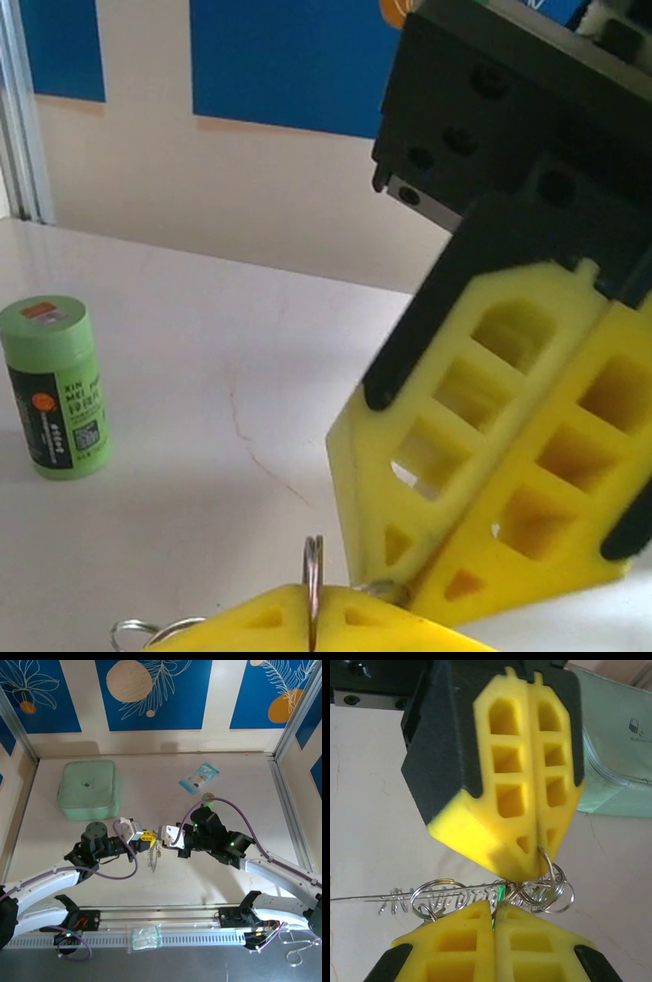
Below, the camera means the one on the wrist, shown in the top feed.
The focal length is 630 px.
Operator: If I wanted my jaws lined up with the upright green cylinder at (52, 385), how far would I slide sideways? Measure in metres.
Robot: left 0.15
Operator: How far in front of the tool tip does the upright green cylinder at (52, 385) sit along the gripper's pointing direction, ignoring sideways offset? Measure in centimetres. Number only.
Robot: 25
